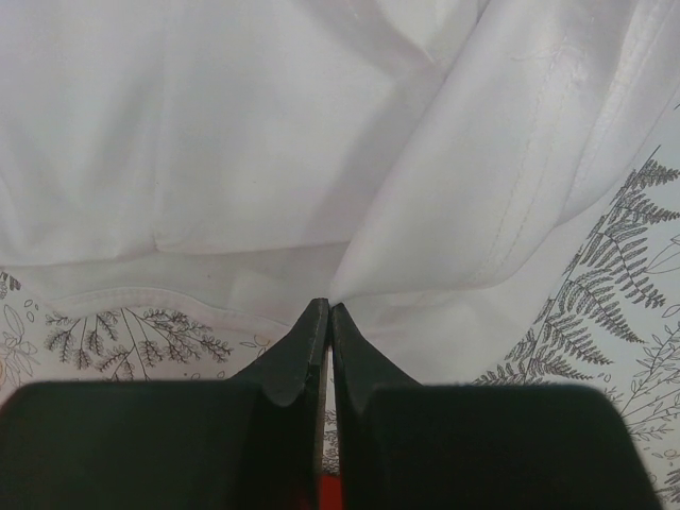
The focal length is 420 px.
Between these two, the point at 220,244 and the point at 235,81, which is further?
the point at 220,244

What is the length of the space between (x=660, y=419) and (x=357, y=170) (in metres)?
0.22

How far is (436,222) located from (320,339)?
73 mm

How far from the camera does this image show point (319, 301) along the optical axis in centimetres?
14.1

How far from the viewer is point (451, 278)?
163 millimetres

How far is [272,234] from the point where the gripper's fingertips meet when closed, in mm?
58

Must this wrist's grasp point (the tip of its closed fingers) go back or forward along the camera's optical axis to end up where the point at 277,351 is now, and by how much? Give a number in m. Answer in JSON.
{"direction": "back", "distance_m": 0.055}

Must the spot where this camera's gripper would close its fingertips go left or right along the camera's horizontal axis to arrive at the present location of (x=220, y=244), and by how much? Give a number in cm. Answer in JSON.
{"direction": "left", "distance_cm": 5.1}

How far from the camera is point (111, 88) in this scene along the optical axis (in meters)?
0.17

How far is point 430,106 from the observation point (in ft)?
0.51

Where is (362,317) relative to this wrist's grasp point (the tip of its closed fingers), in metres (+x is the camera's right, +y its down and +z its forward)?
(0.016, 0.009, 0.045)

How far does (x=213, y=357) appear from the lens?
0.748 feet

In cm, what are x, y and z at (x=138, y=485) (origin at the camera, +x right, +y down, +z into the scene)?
(-1.3, 1.6, 2.8)

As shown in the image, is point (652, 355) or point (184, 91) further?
point (652, 355)

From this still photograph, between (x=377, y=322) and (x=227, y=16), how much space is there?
0.14m

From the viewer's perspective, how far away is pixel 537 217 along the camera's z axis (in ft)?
0.51

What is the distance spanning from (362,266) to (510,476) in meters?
0.12

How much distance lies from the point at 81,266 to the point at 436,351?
182 mm

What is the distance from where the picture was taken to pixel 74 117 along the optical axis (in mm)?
175

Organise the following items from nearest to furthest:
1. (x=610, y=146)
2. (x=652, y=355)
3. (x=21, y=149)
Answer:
(x=610, y=146) → (x=21, y=149) → (x=652, y=355)

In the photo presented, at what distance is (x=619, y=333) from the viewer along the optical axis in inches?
8.03

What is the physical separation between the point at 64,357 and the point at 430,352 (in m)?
0.20

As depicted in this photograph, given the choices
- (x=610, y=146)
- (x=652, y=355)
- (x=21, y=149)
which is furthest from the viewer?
(x=652, y=355)

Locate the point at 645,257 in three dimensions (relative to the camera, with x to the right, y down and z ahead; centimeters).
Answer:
(14.2, -0.1, 18.6)

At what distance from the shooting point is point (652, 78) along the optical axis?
0.483 ft

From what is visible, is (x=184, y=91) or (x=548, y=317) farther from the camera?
(x=548, y=317)

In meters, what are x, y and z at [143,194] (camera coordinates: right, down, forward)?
(-0.085, -0.029, 0.188)
